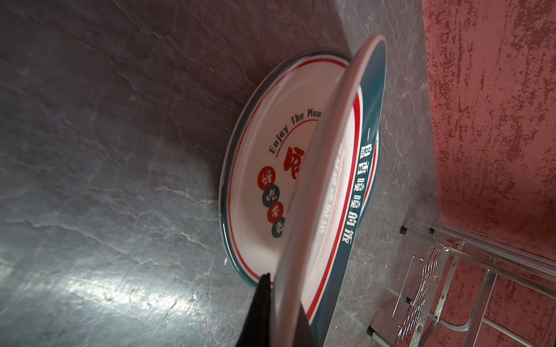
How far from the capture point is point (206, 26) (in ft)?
0.372

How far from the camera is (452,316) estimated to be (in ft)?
2.334

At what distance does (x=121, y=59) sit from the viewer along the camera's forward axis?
0.306 feet

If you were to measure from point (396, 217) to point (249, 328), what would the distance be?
0.432 m

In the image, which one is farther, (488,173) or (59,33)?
(488,173)

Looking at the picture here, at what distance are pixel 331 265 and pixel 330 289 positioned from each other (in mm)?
20

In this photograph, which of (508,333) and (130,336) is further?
(508,333)

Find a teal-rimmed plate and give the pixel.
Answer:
[325,143]

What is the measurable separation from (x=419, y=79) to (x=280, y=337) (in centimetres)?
40.8

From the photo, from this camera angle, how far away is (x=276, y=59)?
0.485ft

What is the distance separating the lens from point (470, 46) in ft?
1.019

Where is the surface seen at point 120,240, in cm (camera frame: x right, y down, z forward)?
(-8.7, 3.5, 11.0)

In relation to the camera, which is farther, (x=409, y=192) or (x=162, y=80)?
(x=409, y=192)

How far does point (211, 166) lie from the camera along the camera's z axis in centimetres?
13.4

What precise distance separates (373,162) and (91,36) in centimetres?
22.7

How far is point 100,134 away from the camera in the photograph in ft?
0.311

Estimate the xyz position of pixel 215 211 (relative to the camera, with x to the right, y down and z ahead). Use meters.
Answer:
(-0.045, 0.026, 0.143)

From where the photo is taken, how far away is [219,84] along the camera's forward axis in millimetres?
125
